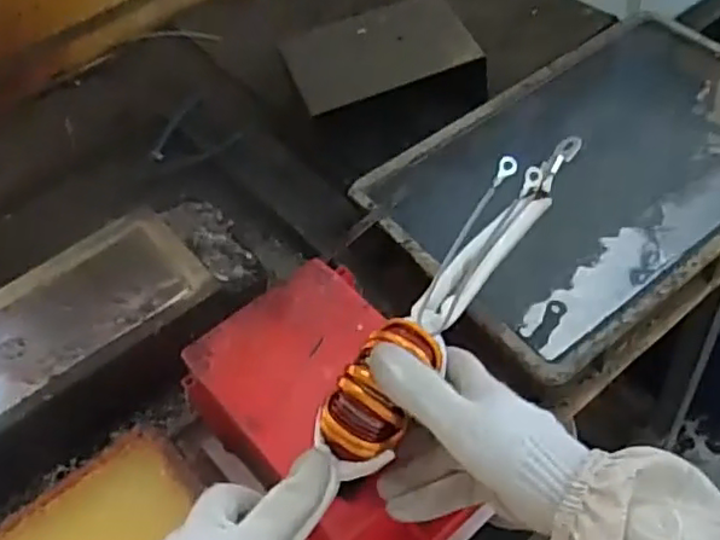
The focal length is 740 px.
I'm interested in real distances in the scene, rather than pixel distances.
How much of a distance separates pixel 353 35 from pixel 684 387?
753mm

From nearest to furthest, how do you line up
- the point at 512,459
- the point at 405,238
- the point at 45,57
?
the point at 512,459, the point at 405,238, the point at 45,57

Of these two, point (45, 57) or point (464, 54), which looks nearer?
point (464, 54)

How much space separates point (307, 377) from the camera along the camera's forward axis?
55.4 centimetres

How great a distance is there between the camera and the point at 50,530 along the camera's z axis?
0.571m

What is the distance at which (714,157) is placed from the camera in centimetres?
71.4

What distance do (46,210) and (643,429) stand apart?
1.043m

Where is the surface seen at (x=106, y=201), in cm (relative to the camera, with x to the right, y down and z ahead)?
(-27.5, -7.4, 86.3)

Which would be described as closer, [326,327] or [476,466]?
[476,466]

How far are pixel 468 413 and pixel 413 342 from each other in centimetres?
7.0

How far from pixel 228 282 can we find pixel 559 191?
33.5 centimetres

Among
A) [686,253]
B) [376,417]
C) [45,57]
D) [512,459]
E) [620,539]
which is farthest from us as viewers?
[45,57]

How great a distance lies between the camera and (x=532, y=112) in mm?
793

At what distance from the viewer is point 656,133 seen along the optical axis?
764 mm

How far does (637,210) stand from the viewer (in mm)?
695

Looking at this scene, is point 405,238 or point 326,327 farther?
point 405,238

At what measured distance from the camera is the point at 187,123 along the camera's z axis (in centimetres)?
92.8

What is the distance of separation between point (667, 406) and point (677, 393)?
0.071 metres

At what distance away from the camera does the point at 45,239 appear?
856 millimetres

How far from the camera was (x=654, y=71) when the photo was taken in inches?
31.82

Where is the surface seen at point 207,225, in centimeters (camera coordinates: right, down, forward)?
(-14.0, -4.1, 72.0)

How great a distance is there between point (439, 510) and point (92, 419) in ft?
1.362

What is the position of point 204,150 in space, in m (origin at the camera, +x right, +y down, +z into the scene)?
(-0.176, -0.137, 0.895)
